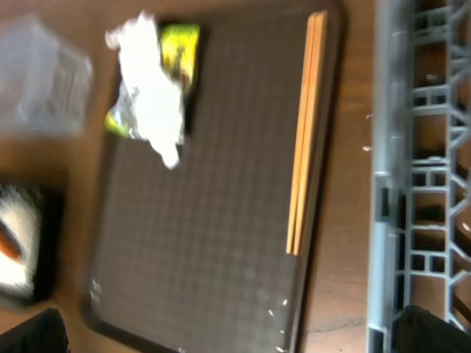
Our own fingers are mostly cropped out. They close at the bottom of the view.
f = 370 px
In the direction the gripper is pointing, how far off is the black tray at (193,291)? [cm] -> Close to 26.1 cm.
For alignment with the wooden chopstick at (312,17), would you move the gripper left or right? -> Going by the photo, right.
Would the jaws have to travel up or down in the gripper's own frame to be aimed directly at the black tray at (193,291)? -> It's down in the gripper's frame.
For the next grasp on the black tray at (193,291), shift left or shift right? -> Left!
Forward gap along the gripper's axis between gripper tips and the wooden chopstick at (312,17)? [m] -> 0.346 m in the pointing direction.
